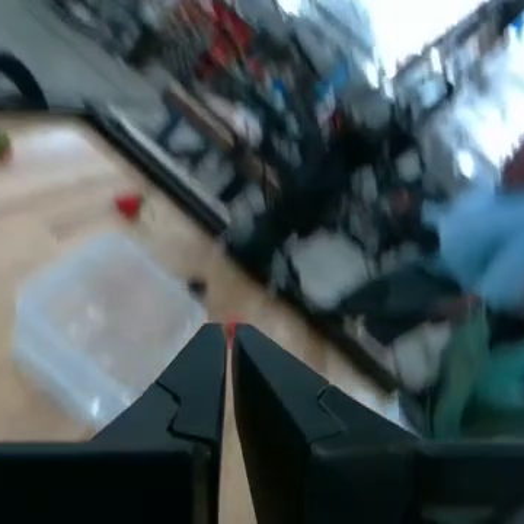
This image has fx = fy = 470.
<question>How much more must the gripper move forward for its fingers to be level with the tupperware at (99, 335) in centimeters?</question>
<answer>That'd be 25.2 centimetres.</answer>
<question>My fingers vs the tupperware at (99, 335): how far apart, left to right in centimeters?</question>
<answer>8.9 centimetres to the left, roughly.</answer>
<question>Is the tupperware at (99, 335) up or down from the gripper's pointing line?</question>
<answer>Go down.</answer>
